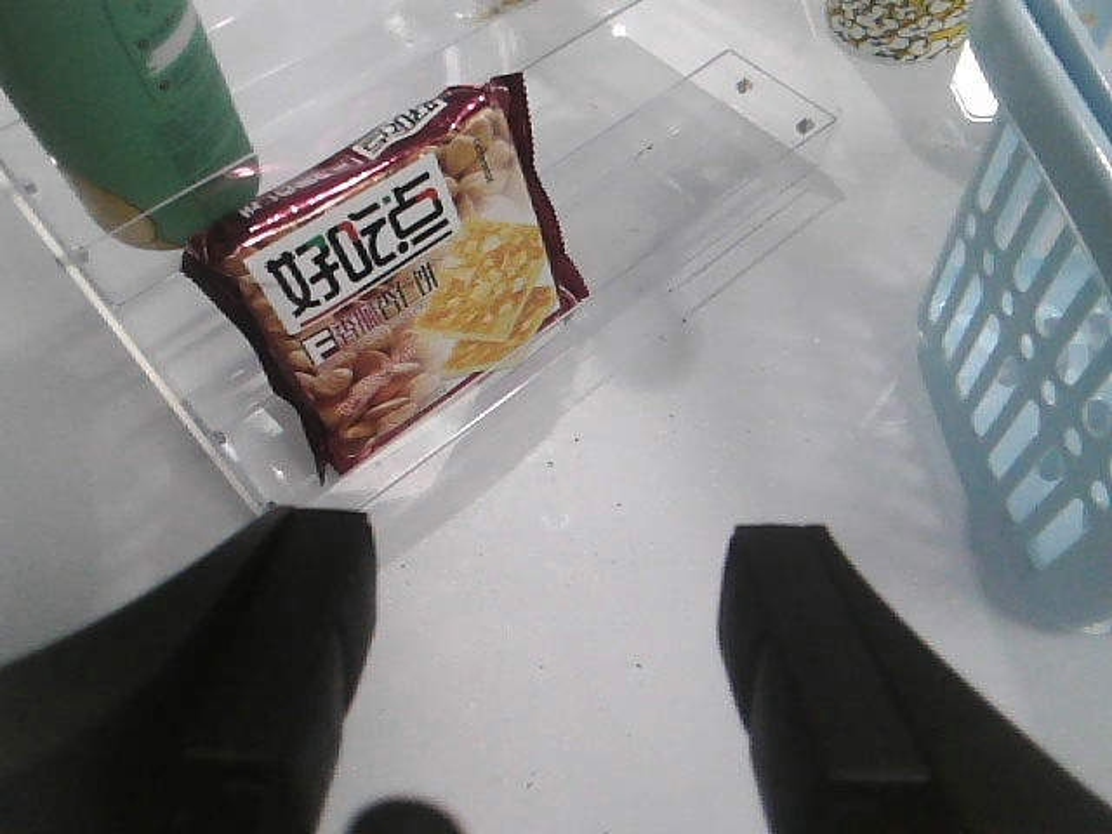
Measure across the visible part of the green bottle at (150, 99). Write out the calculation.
Physical size ≈ 6.3 cm
Edge pixels: (42, 144), (221, 71)
Size in pixels = √((221 − 42)² + (144 − 71)²) = 193 px
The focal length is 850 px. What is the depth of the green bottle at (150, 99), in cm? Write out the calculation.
Depth = focal length × physical size ÷ size in pixels = 850 × 6.3 ÷ 193 = 27.7 cm
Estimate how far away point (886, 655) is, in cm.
8.5
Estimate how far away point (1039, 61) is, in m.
0.243
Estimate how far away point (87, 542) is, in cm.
37.1
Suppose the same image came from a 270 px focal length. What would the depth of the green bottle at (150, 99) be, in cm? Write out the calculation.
Depth = focal length × physical size ÷ size in pixels = 270 × 6.3 ÷ 193 = 8.8 cm
